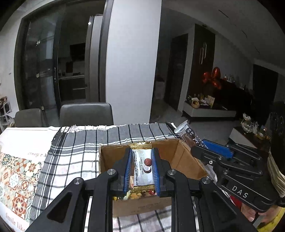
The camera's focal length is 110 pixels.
**Question:** How far away does point (116, 123) sit from the point where this was shot?
Options: 59.3 inches | 101.4 inches | 173.5 inches
**Answer:** 59.3 inches

**Question:** Find the depth of point (173, 114).
Options: 22.2 inches | 48.3 inches | 105.2 inches
**Answer:** 105.2 inches

**Question:** Estimate the camera's range to point (164, 182).
Options: 2.7 inches | 1.4 inches
**Answer:** 2.7 inches

**Question:** Out of the black-and-white checked cloth at pixel (73, 155) and the open cardboard box at pixel (186, 159), which one is the farther away?
Options: the black-and-white checked cloth | the open cardboard box
**Answer:** the black-and-white checked cloth

**Question:** What's the distance to point (117, 209) from the camera position?
Options: 13.8 inches | 6.4 inches
**Answer:** 6.4 inches

**Question:** how far apart the open cardboard box at pixel (186, 159) and the black-and-white checked cloth at pixel (73, 155)
Options: 17.2 inches | 7.8 inches
**Answer:** 17.2 inches

